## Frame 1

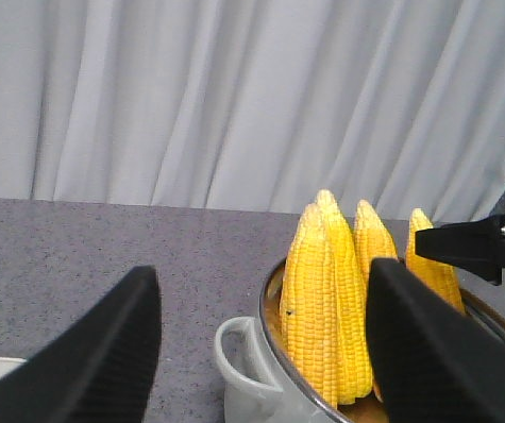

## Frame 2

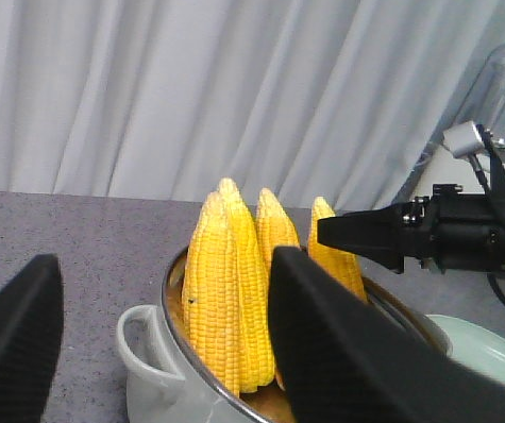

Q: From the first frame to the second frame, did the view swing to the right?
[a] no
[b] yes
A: [b] yes
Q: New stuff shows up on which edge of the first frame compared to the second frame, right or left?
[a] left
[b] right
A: [a] left
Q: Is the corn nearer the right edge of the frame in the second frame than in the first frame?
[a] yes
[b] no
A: [b] no
